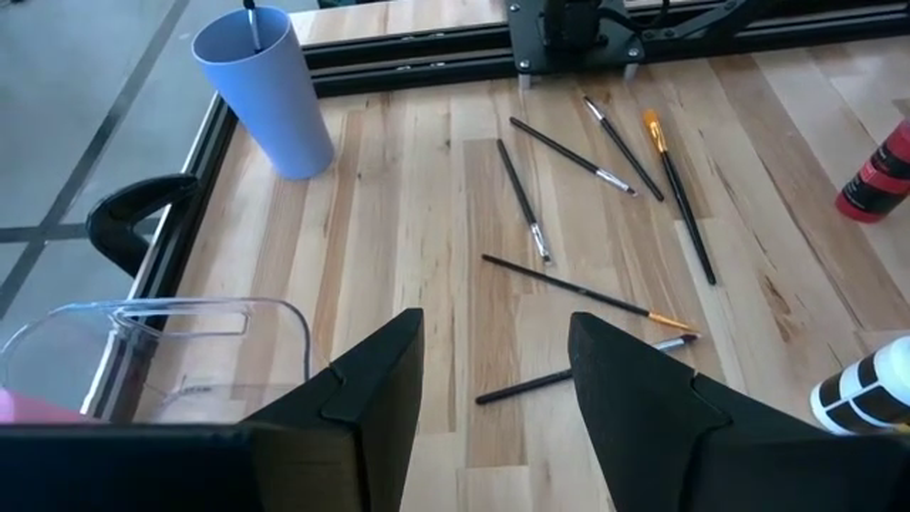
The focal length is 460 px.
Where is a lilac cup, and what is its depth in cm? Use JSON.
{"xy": [266, 87], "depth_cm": 34.8}
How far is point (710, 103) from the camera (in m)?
0.431
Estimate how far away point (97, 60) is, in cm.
232.8
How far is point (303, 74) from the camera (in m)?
0.371
